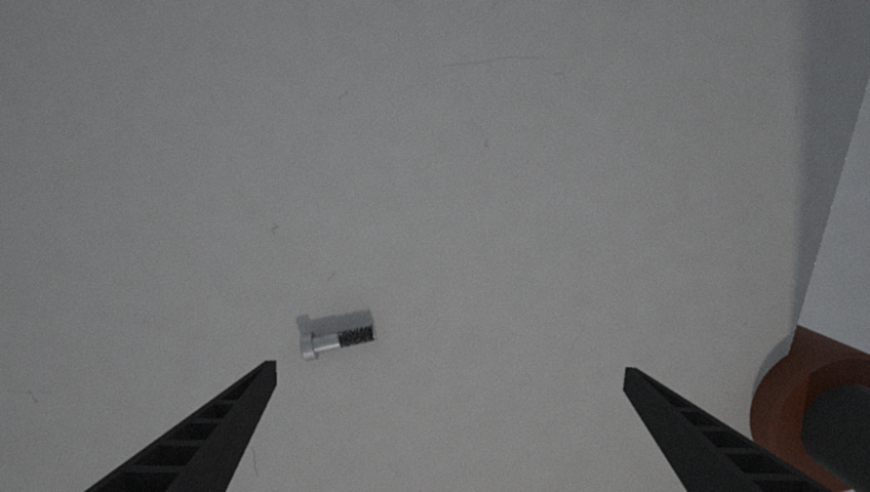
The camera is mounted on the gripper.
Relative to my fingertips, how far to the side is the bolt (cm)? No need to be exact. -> Left 6 cm
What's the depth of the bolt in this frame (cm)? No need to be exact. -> Around 30 cm
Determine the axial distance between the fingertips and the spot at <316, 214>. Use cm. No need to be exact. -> Around 15 cm
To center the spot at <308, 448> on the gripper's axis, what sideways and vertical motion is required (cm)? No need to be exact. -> Left 8 cm and down 12 cm
